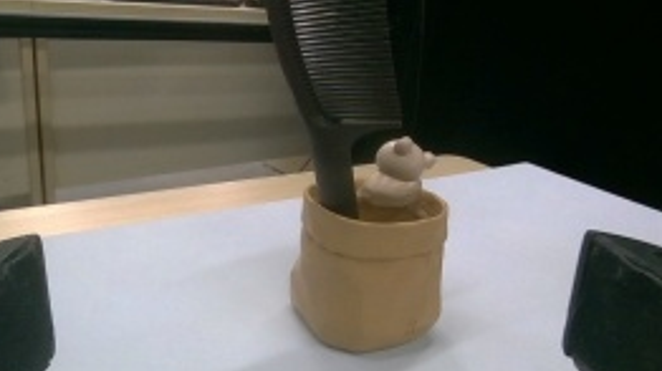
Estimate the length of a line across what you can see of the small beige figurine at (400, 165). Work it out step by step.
Real size ≈ 3.9 cm
Opposite edges: (391, 206), (407, 138)
Size in the image = √((407 - 391)² + (206 - 138)²) = 70 px
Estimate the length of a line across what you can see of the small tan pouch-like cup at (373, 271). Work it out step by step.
Real size ≈ 7.8 cm
Opposite edges: (294, 268), (440, 274)
Size in the image = √((440 - 294)² + (274 - 268)²) = 146 px
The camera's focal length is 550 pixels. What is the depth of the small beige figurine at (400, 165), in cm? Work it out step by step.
Distance = focal length × real size / size in the image = 550 × 3.9 / 70 = 30.6 cm
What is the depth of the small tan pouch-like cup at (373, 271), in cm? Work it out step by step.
Distance = focal length × real size / size in the image = 550 × 7.8 / 146 = 29.4 cm
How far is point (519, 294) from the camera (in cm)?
36.8
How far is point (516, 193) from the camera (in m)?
0.554
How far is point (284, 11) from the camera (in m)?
0.222
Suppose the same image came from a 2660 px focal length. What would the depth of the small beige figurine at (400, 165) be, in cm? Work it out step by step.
Distance = focal length × real size / size in the image = 2660 × 3.9 / 70 = 148.2 cm
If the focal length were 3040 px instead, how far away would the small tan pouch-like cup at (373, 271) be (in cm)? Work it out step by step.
Distance = focal length × real size / size in the image = 3040 × 7.8 / 146 = 162.4 cm
